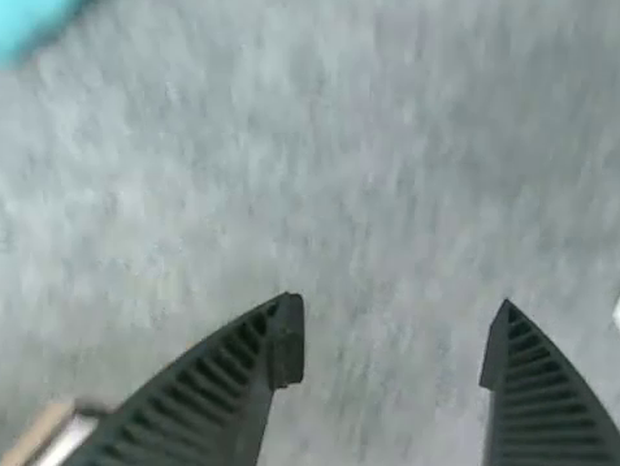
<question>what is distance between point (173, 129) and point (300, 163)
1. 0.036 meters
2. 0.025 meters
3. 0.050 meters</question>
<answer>3. 0.050 meters</answer>
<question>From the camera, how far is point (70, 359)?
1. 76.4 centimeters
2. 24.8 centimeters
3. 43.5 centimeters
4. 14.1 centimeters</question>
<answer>2. 24.8 centimeters</answer>
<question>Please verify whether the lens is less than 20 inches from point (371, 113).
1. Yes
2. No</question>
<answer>1. Yes</answer>
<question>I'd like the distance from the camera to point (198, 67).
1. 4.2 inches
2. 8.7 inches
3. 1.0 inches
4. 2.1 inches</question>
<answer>2. 8.7 inches</answer>
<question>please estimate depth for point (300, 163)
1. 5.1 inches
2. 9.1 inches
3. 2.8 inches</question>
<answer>2. 9.1 inches</answer>
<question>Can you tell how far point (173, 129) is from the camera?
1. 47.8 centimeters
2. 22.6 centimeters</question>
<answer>2. 22.6 centimeters</answer>
